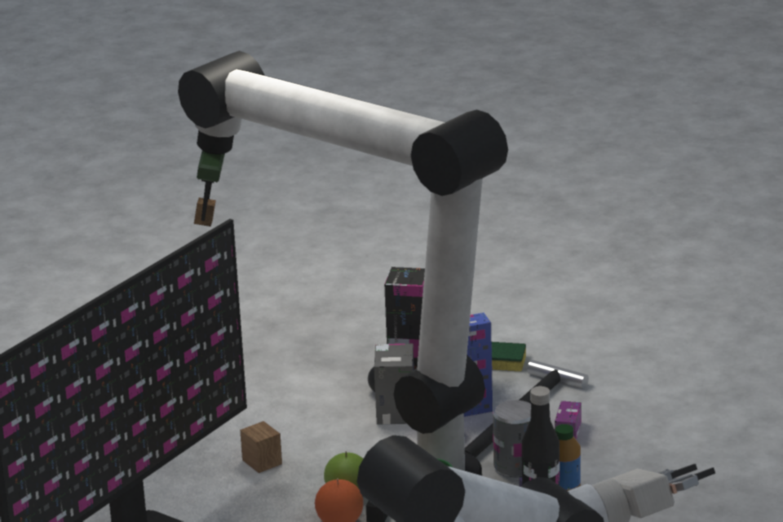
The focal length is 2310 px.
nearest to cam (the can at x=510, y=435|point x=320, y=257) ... the can at x=510, y=435
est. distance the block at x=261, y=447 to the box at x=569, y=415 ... 0.53 metres
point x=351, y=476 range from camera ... 3.75 metres
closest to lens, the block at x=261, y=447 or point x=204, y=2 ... the block at x=261, y=447
